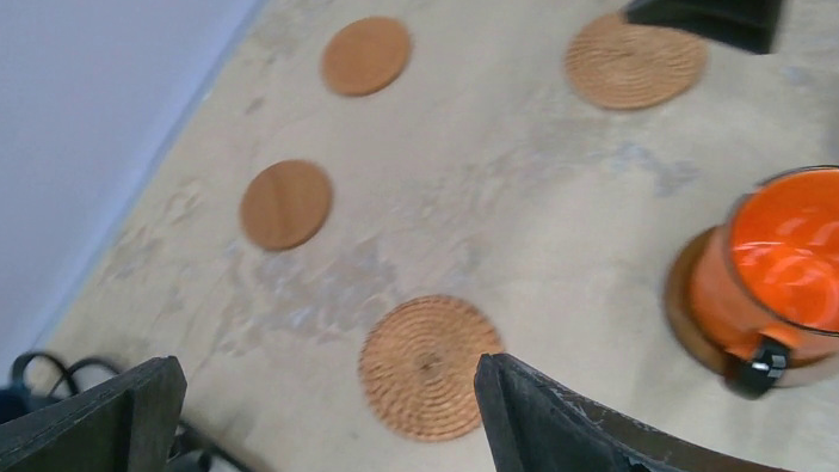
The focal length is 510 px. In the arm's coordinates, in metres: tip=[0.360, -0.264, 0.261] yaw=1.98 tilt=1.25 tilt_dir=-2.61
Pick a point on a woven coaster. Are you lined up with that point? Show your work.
Woven coaster: at (430, 339)
Where the gripper would land if lowered straight down: (464, 442)
Error right in the image ≈ -0.018 m
Error up in the image ≈ 0.073 m
Image right, in the arm's axes = (cos(yaw), sin(yaw)) = (cos(1.98), sin(1.98)) = (-0.398, 0.917)
Image up, in the arm's axes = (-sin(yaw), cos(yaw)) = (-0.917, -0.398)
Move = error right × image right + error up × image up = -0.018 × (-0.398, 0.917) + 0.073 × (-0.917, -0.398) = (-0.060, -0.046) m
Target = tip + move = (0.360, -0.264) + (-0.060, -0.046) = (0.300, -0.310) m
Distance to move = √((-0.060)² + (-0.046)²) = 0.076 m
Lined up (within 0.02 m)? 0.076 ≥ 0.02, so no
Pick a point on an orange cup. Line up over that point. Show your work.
Orange cup: at (773, 275)
Where the gripper would land if lowered straight down: (464, 442)
Error right in the image ≈ 0.184 m
Error up in the image ≈ 0.075 m
Image right, in the arm's axes = (cos(yaw), sin(yaw)) = (cos(1.98), sin(1.98)) = (-0.398, 0.917)
Image up, in the arm's axes = (-sin(yaw), cos(yaw)) = (-0.917, -0.398)
Move = error right × image right + error up × image up = 0.184 × (-0.398, 0.917) + 0.075 × (-0.917, -0.398) = (-0.142, 0.139) m
Target = tip + move = (0.360, -0.264) + (-0.142, 0.139) = (0.218, -0.125) m
Distance to move = √((-0.142)² + 0.139²) = 0.199 m
Lined up to begin with (within 0.02 m)? 0.199 ≥ 0.02, so no
